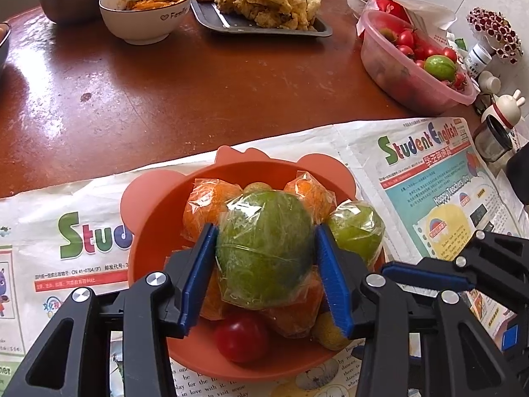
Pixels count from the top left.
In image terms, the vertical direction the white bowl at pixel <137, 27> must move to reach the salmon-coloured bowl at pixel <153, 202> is down.
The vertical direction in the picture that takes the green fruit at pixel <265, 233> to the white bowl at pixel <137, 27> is up.
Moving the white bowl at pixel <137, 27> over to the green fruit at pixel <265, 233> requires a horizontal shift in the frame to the right.
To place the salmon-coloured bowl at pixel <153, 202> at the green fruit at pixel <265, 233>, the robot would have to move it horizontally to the right in the image.
